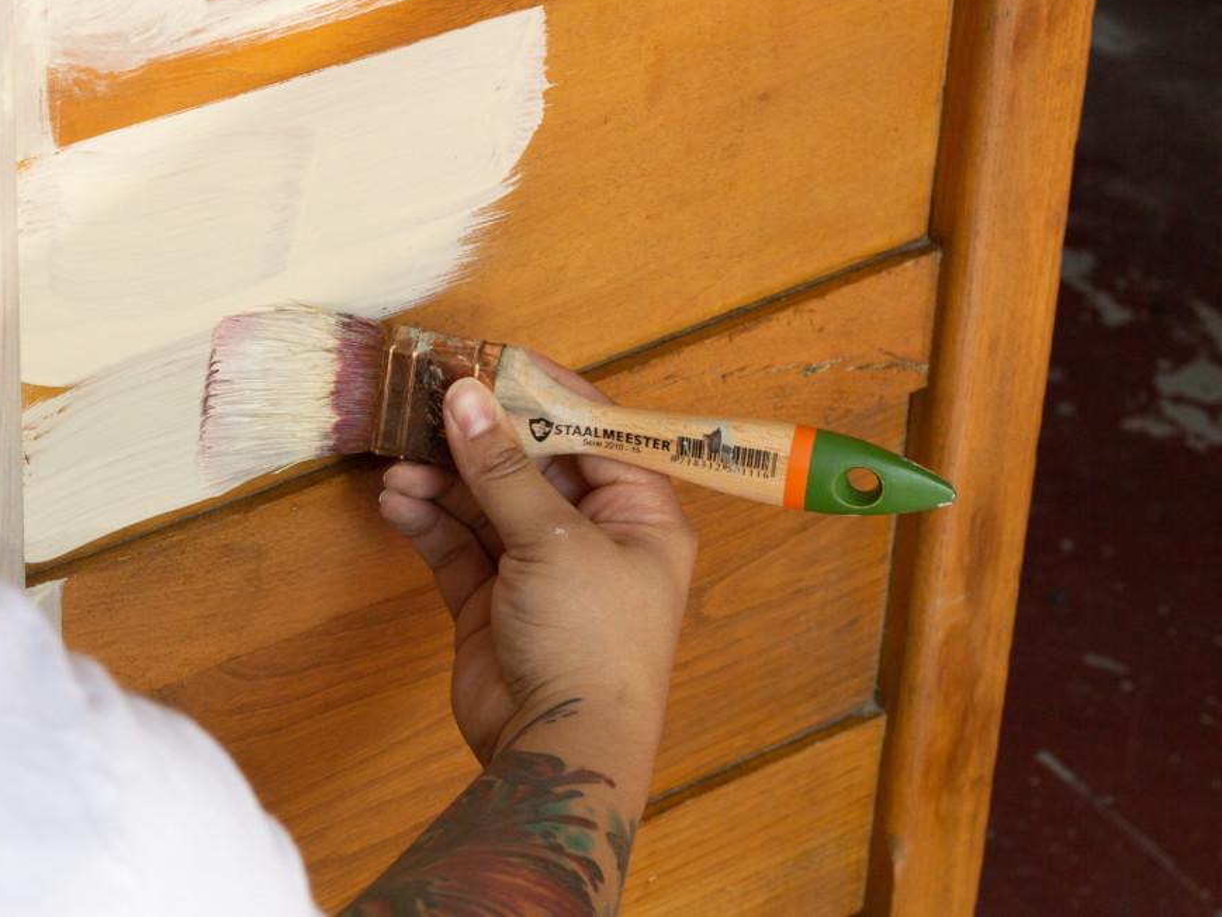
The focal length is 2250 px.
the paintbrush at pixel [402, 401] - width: 40 mm
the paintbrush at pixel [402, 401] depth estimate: 680 mm
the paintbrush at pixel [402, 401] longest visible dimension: 227 mm
